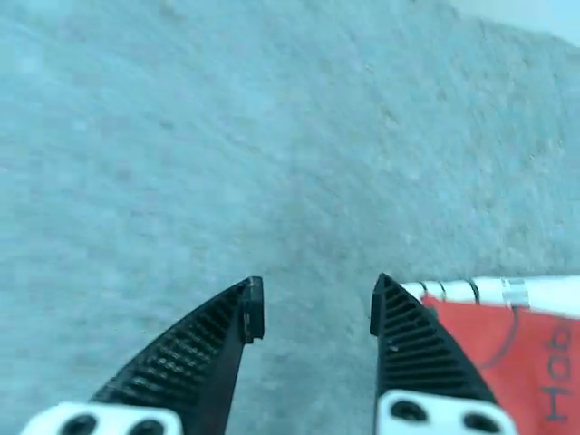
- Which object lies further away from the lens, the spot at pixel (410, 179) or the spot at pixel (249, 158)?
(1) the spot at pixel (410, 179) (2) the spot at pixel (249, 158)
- 1
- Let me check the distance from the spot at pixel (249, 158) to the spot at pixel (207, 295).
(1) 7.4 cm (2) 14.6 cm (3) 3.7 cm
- 1
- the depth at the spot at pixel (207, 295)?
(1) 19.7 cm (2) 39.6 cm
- 1
